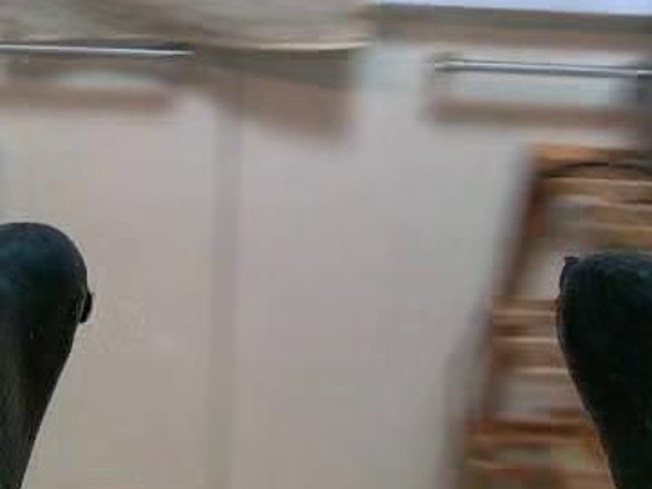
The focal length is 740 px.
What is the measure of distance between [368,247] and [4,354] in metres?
0.66

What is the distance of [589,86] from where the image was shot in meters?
0.66

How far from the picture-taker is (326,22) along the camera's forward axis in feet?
1.96

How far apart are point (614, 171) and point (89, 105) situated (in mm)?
471

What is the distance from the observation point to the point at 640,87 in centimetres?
66.0

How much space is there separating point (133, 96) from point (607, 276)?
0.58 metres

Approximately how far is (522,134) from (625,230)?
12.7 centimetres

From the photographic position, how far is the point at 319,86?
2.110 feet

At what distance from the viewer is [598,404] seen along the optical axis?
0.317 ft

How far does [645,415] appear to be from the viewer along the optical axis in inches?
3.36

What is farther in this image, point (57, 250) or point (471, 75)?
point (471, 75)

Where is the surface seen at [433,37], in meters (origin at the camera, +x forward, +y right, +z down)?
(0.626, 0.091, -0.177)

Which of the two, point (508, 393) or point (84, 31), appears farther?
point (508, 393)

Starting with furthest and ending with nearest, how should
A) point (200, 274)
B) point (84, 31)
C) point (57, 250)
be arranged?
point (200, 274), point (84, 31), point (57, 250)

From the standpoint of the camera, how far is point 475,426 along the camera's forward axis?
2.775 ft

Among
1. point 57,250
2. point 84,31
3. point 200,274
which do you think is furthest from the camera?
point 200,274

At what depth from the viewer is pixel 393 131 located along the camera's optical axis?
26.42 inches

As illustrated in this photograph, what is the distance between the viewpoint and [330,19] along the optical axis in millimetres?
597

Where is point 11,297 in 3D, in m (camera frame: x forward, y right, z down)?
(0.076, -0.034, 0.006)

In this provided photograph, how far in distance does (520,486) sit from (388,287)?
29.2 cm

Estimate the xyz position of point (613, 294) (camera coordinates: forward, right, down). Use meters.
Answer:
(0.091, 0.034, 0.006)

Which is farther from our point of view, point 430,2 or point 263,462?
point 263,462

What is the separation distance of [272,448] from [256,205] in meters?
0.31
